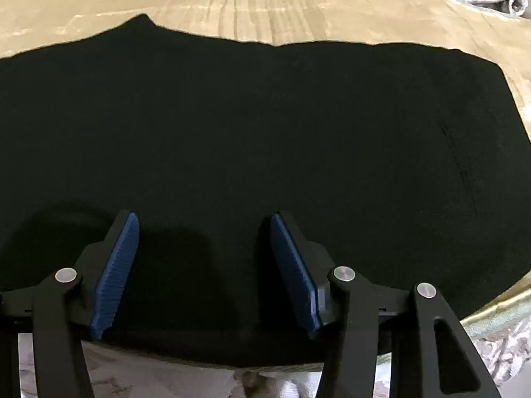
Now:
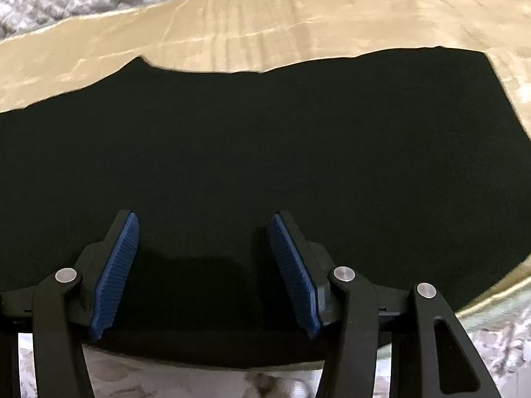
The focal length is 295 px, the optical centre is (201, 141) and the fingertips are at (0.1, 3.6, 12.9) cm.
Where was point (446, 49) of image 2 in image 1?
[462, 53]
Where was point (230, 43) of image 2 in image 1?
[239, 15]
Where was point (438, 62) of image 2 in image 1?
[453, 64]
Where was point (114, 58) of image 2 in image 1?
[114, 16]
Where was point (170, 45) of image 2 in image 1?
[174, 9]
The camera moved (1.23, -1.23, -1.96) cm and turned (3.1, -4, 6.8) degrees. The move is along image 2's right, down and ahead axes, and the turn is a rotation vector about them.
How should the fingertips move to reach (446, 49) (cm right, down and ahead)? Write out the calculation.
Same point in image 1: (462, 53)
Lens distortion: too large to triangulate
Depth by eye ≈ 16.5 cm
Right of the camera ≈ 19.4 cm
Down from the camera ≈ -7.3 cm
From the fingertips = (right, down, depth) - fingertips = (19.4, -7.3, 16.5) - (0.1, 3.6, 12.9) = (19.3, -10.9, 3.6) cm
Is that point where the fingertips would close? no
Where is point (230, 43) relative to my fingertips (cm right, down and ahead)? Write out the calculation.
Same point in image 1: (239, 15)
Lens distortion: too large to triangulate
Depth by eye ≈ 30.0 cm
Right of the camera ≈ 3.0 cm
Down from the camera ≈ -10.4 cm
From the fingertips = (right, down, depth) - fingertips = (3.0, -10.4, 30.0) - (0.1, 3.6, 12.9) = (2.9, -14.0, 17.1) cm
Is that point where the fingertips would close? no
